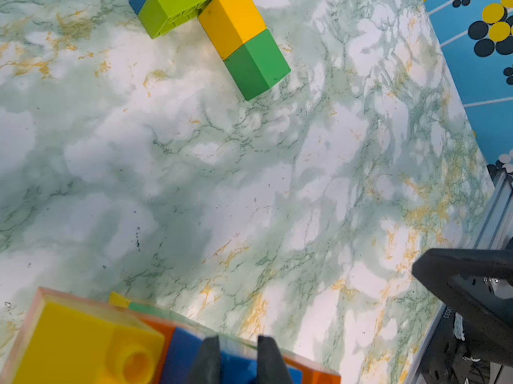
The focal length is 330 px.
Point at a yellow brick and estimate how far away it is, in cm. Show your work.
Position in the image: (230, 19)
Opposite edges: (208, 34), (256, 6)
Size in the image = √((256 − 208)² + (34 − 6)²) = 56 px
True size ≈ 4.3 cm
Distance from the camera = focal length × true size ÷ size in the image = 330 × 4.3 ÷ 56 = 25.3 cm
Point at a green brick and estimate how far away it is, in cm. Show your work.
Position in the image: (256, 64)
Opposite edges: (234, 79), (280, 51)
Size in the image = √((280 − 234)² + (79 − 51)²) = 54 px
True size ≈ 4.3 cm
Distance from the camera = focal length × true size ÷ size in the image = 330 × 4.3 ÷ 54 = 26.3 cm
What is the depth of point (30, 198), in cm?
19.0
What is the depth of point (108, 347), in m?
0.088
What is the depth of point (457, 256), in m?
0.134
